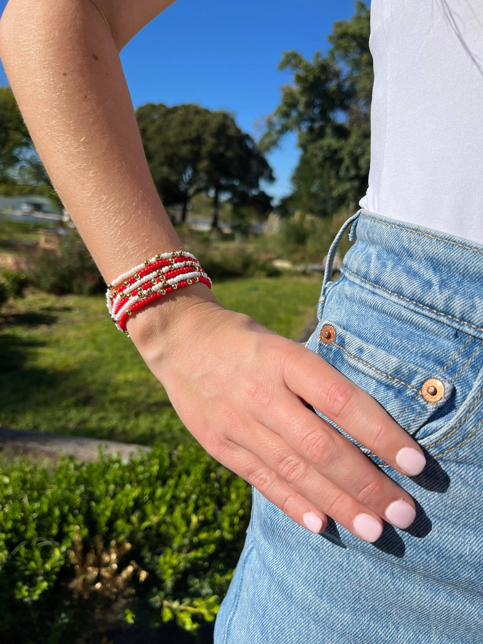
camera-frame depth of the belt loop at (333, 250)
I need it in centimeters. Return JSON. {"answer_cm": 35.1}
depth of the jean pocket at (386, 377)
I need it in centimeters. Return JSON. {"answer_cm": 29.3}
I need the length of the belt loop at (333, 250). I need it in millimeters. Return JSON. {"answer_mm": 56}
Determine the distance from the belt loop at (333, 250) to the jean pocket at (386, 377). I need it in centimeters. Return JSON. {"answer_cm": 9.0}
